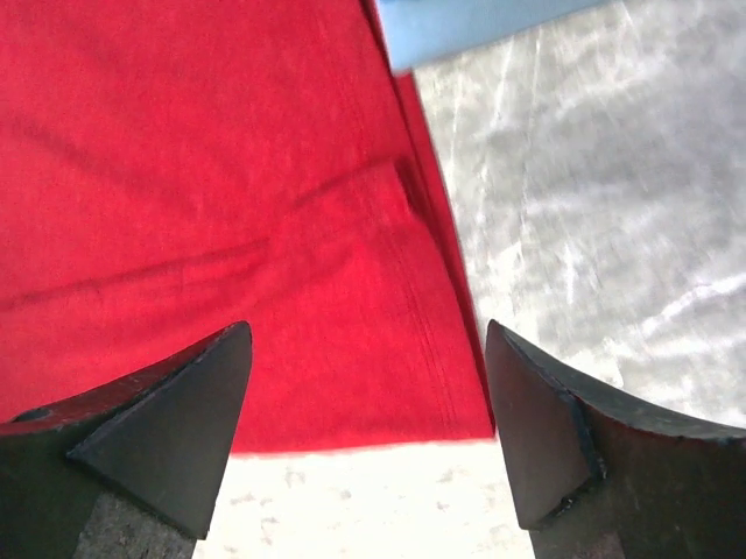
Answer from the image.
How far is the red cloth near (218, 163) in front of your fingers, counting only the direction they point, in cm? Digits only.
10.6
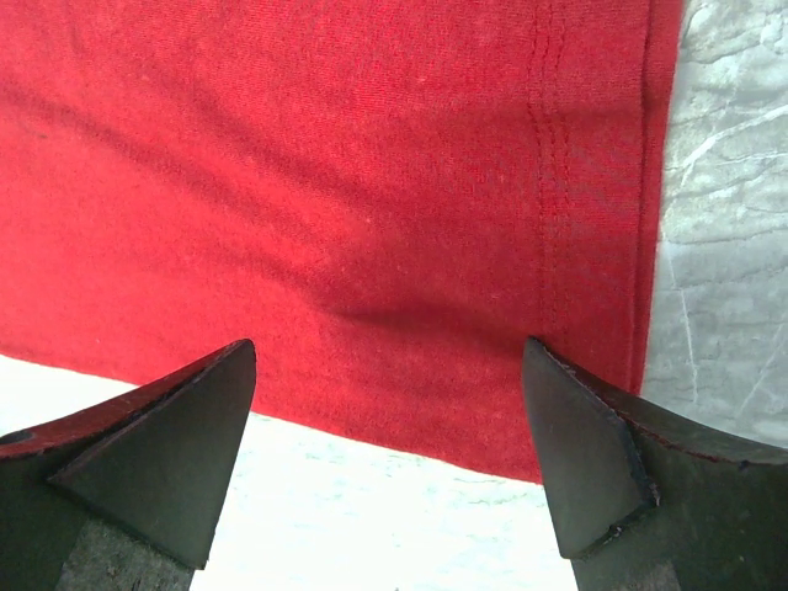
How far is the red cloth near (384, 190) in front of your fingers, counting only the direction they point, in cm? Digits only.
3.7
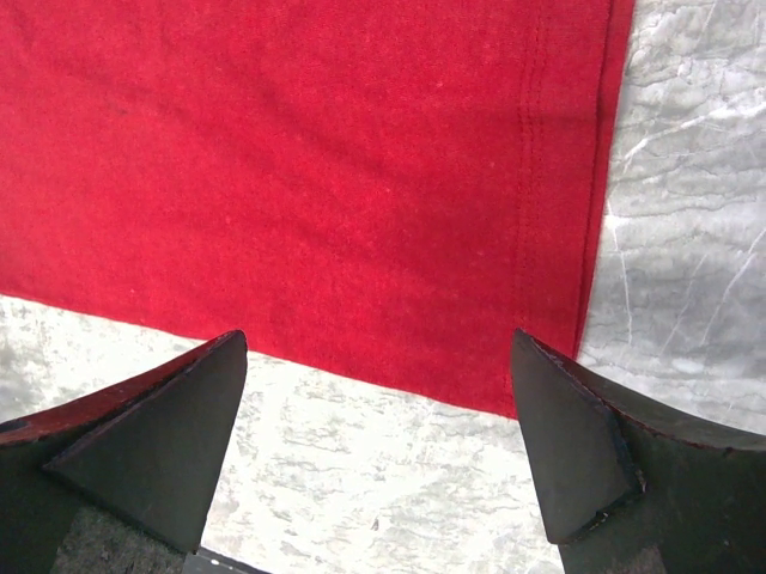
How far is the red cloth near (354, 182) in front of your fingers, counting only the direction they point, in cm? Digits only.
7.5
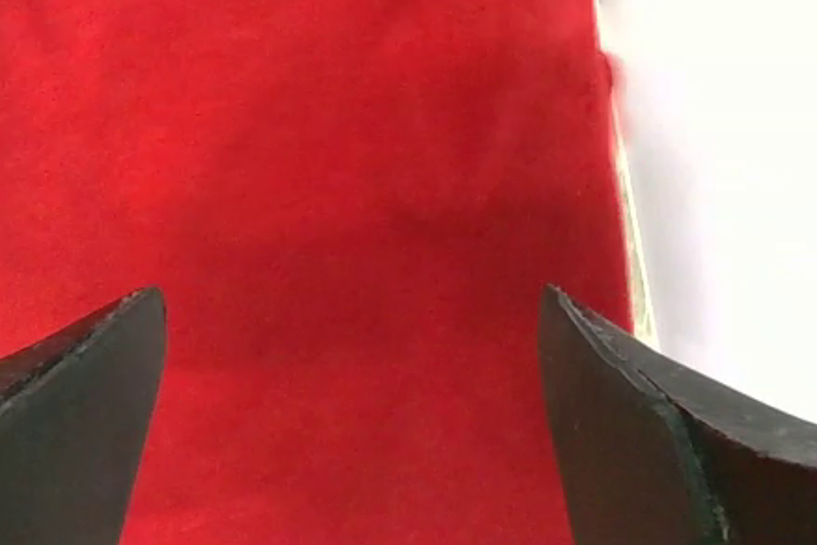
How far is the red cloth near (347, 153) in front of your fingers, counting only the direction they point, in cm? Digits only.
8.1
